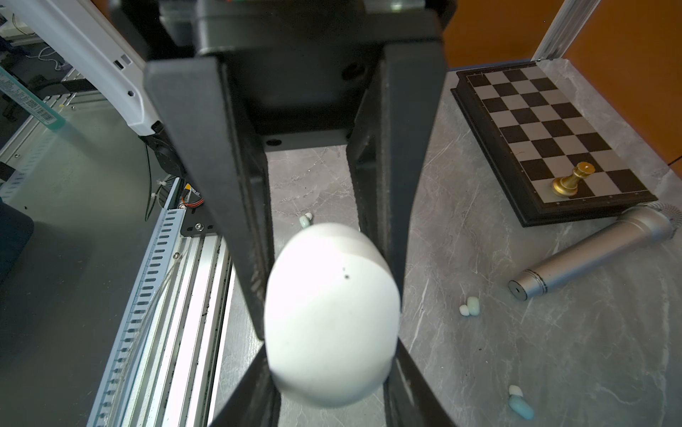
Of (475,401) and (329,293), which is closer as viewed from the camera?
(329,293)

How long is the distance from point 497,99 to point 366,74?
48.7 cm

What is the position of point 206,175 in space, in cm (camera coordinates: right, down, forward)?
(-3.5, -0.8, 6.6)

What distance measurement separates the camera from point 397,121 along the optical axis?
0.070m

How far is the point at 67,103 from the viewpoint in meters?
0.619

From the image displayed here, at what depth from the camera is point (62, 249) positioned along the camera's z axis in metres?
0.402

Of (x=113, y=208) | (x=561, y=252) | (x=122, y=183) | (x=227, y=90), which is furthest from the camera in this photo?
(x=122, y=183)

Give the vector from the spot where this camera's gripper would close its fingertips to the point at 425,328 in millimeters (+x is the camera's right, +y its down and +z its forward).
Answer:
(117, 94, 207)

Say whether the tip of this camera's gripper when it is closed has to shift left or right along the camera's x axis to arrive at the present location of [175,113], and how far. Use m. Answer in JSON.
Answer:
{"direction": "left", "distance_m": 0.039}

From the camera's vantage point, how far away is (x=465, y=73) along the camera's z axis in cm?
48.6

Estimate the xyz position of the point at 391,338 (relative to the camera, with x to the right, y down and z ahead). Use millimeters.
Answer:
(17, 37, 71)

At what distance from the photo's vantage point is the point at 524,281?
0.294 meters

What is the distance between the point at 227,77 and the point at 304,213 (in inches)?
13.31

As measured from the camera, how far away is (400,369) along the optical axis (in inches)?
2.82

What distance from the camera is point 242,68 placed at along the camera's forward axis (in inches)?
2.70

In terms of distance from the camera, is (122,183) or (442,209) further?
(122,183)

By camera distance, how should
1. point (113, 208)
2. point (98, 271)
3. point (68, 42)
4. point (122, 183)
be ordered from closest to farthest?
point (68, 42) < point (98, 271) < point (113, 208) < point (122, 183)

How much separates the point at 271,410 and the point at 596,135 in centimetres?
56.2

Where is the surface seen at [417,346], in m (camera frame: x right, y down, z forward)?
(0.104, 0.161, 0.293)

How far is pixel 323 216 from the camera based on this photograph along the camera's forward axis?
39.3cm

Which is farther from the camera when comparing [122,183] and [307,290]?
[122,183]

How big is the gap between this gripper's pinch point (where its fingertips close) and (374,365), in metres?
0.027

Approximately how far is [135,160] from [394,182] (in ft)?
1.987

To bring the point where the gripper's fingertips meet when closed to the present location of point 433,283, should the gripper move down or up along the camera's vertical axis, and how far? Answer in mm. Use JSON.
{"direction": "down", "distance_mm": 49}

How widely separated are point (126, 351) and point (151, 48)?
400 millimetres

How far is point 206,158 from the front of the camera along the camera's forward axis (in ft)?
0.214

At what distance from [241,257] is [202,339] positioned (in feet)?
1.075
